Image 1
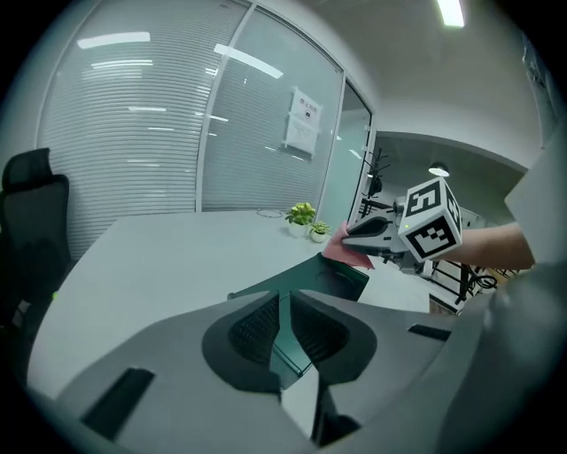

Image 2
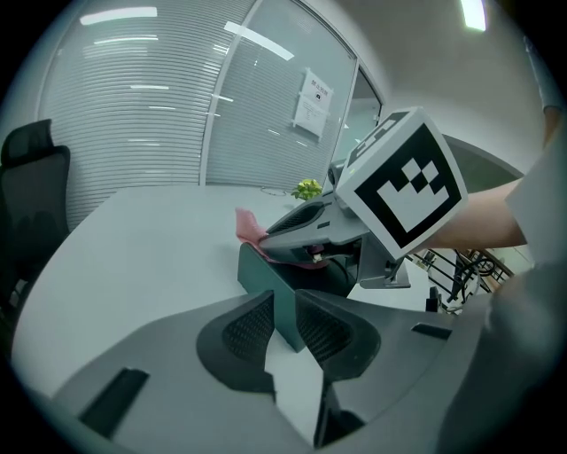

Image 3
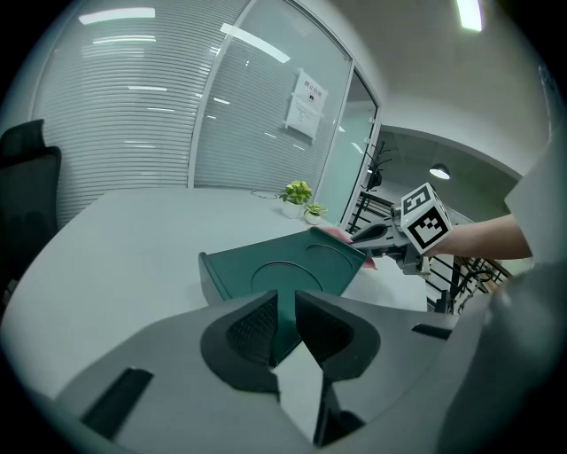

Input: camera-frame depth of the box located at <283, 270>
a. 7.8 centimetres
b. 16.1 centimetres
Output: b
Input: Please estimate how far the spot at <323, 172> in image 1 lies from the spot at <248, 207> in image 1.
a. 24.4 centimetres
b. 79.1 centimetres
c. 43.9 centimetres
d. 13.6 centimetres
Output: b
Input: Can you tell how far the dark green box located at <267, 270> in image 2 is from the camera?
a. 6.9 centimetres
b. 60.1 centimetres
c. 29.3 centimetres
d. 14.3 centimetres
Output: d
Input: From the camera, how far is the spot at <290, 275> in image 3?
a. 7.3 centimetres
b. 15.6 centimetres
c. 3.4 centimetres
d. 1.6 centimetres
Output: b
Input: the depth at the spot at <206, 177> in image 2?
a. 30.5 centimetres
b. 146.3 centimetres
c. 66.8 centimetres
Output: c
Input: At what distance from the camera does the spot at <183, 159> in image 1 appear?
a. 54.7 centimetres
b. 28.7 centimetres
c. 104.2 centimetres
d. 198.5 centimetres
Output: a
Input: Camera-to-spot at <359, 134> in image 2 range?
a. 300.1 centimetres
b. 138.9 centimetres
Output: b
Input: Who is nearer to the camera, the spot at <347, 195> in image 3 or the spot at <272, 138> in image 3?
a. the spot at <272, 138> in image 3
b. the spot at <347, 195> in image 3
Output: a
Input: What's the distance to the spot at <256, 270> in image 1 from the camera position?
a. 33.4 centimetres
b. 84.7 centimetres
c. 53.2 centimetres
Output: a
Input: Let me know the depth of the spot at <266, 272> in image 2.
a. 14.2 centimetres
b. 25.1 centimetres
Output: a
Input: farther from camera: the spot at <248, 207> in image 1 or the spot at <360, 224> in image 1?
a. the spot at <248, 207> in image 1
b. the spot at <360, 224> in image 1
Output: a
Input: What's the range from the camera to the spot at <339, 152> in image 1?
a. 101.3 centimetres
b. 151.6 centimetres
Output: b
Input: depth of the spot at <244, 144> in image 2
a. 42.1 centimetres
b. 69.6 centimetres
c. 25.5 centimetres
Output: b
